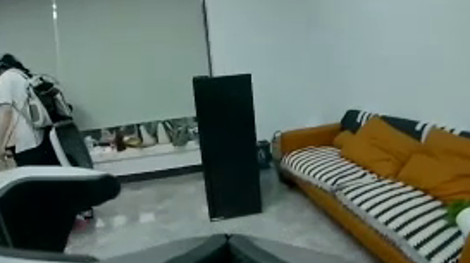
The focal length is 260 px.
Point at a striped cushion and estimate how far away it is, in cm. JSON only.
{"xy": [358, 193], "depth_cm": 128.3}
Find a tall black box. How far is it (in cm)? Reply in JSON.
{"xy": [228, 121], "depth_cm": 180.5}
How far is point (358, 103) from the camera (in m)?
2.132
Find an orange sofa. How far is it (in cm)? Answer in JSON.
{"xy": [441, 171], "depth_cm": 107.2}
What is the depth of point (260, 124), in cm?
296.8
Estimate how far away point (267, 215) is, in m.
1.880
